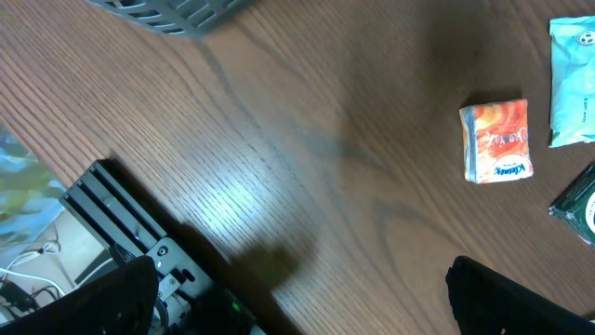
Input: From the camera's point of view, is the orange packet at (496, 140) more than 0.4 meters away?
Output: nope
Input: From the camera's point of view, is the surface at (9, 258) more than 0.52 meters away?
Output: nope
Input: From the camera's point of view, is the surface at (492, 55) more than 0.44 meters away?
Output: nope
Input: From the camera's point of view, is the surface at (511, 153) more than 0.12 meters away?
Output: yep
